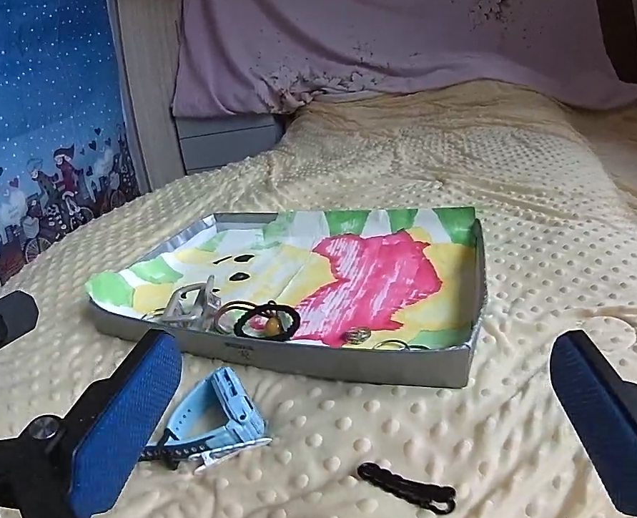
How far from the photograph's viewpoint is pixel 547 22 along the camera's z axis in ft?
4.492

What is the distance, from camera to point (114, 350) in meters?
0.367

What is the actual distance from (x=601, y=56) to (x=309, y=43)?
1.170 meters

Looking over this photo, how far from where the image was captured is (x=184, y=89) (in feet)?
5.117

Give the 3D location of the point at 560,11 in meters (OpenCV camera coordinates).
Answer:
(0.943, -0.961, 1.336)

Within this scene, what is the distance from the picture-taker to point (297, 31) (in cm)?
151.9

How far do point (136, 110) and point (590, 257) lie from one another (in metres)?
1.487

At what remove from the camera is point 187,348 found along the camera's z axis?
346 millimetres

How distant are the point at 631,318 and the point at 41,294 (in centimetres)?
61.8

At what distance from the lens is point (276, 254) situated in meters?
0.515

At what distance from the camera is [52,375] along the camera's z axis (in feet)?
1.080

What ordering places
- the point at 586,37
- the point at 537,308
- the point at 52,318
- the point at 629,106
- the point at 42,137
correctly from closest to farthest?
the point at 537,308
the point at 52,318
the point at 42,137
the point at 629,106
the point at 586,37

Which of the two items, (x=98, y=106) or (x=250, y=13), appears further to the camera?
(x=250, y=13)

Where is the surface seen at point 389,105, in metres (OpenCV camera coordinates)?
(0.215, -0.472, 1.287)

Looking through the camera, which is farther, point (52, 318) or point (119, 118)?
point (119, 118)

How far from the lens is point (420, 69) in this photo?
134.2 centimetres

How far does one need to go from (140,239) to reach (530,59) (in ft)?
5.101
